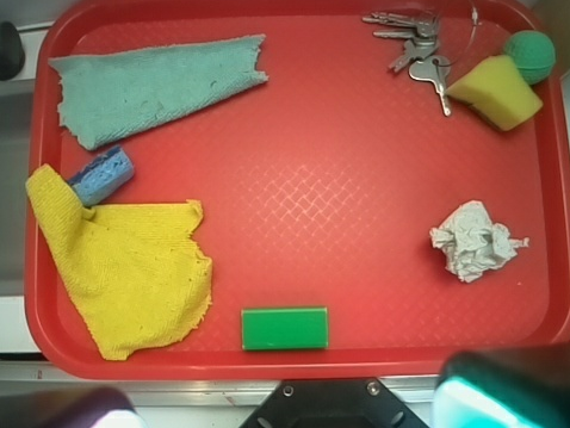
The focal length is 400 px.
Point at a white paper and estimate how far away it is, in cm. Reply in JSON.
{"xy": [474, 239], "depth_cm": 25.7}
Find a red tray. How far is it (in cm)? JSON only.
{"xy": [327, 135], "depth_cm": 30.3}
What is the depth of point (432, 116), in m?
0.306
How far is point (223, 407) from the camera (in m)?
0.288
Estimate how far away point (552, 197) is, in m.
0.294
